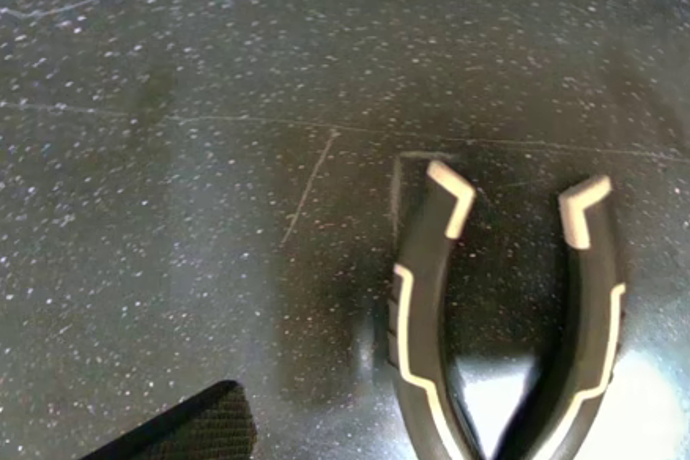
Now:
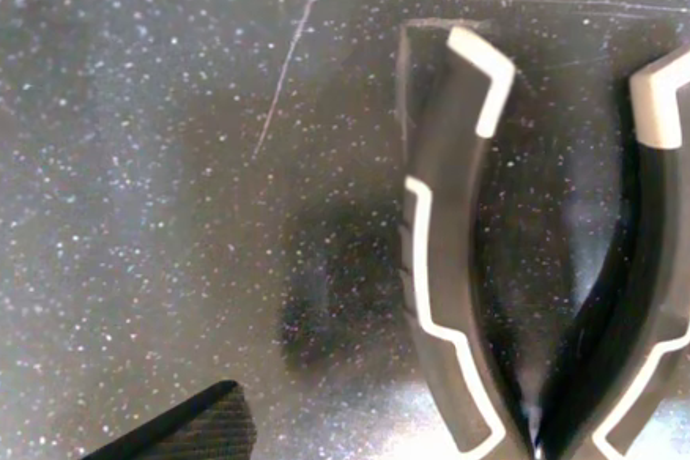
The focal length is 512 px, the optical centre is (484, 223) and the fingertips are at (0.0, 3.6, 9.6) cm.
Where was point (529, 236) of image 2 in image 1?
[486, 310]
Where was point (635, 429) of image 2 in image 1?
out of view
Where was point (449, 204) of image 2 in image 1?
[425, 284]
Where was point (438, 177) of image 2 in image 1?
[418, 265]
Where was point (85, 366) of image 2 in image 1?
[129, 408]
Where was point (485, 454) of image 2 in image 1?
out of view
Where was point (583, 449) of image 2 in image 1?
out of view
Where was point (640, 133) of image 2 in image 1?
[566, 235]
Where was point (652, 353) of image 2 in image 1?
[575, 400]
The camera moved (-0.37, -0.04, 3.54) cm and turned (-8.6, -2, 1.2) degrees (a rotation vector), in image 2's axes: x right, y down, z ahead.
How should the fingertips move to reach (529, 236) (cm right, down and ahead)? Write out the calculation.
In image 1: (486, 310)
Lens distortion: small
With the camera's turn undone = (486, 310) rotated by (8.6, 2, -1.2) degrees = (505, 232)
Disparity in x = 505 - 529 = -24 px
Pixels from centre = 505 - 484 = 21 px
Depth = (focal length * move right - pixels from centre * move ahead) / disparity = (512 * (-0.37) - 21 * 3.54) / (-24) = (-189.44 - 74.34) / (-24) = -263.78 / (-24) = 11.0 cm
Right of the camera = (x - centre x) * depth / focal length = (529 - 484) * 11.0 / 512 = 1.0 cm
Down from the camera = (y - centre y) * depth / focal length = (236 - 223) * 11.0 / 512 = 0.3 cm
Offset = (right, down, depth) - fingertips = (1.0, 0.3, 11.0) - (0.0, 3.6, 9.6) = (1.0, -3.3, 1.4) cm
If I closed now, would that point be between the fingertips? no
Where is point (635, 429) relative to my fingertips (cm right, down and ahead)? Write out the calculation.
In image 1: out of view, so can't triangulate
Depth by eye ~ 9.6 cm
Right of the camera = (x - centre x) * depth / focal length = (635 - 484) * 9.6 / 512 = 2.8 cm
Down from the camera = (y - centre y) * depth / focal length = (429 - 223) * 9.6 / 512 = 3.9 cm
Offset = (right, down, depth) - fingertips = (2.8, 3.9, 9.6) - (0.0, 3.6, 9.6) = (2.8, 0.3, 0.0) cm
If I closed now, would that point be between the fingertips? maybe
